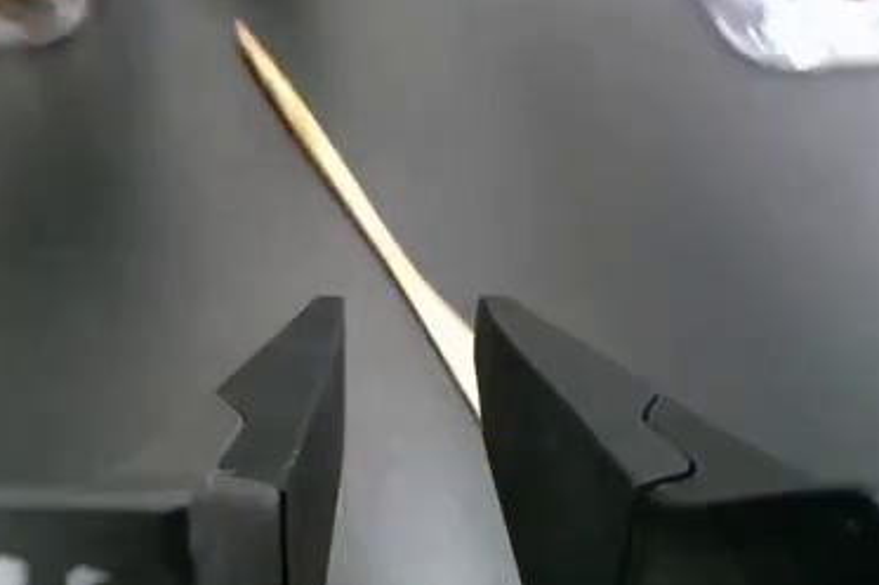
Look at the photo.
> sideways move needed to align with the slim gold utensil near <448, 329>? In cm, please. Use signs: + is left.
-2.7
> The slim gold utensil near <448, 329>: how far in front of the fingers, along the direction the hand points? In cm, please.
14.4
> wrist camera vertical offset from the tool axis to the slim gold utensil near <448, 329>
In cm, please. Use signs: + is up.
-8.5
